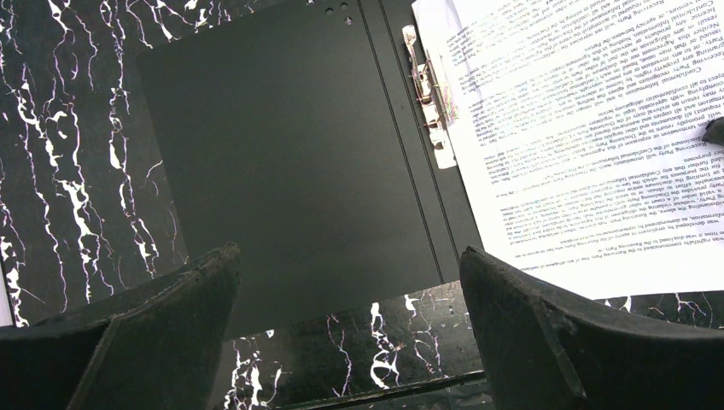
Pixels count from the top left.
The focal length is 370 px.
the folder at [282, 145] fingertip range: 9.2 inches.
